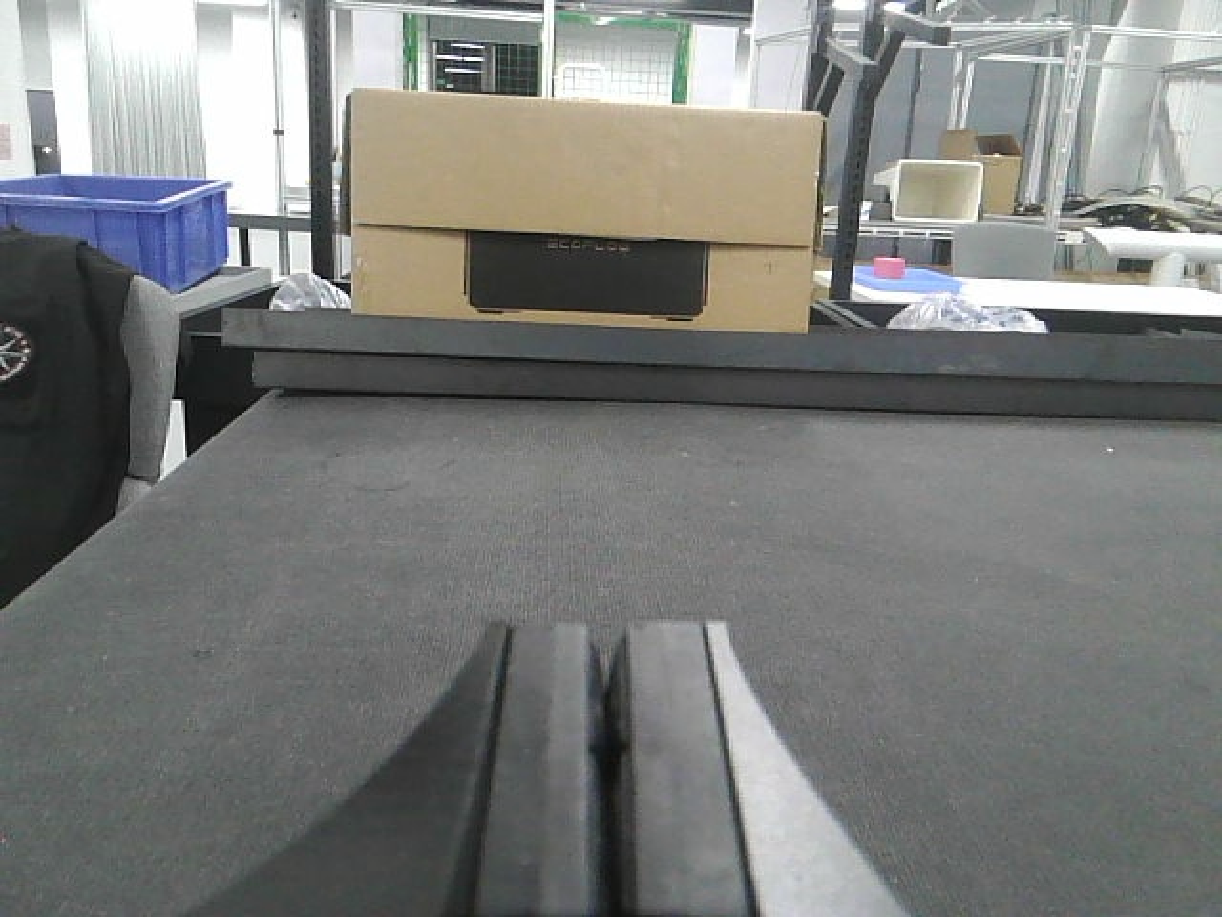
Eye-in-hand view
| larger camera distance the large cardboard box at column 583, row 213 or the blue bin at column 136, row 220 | blue bin |
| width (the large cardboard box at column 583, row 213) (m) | 0.216 |
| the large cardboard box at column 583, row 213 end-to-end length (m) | 0.471 |
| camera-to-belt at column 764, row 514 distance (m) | 0.642 |
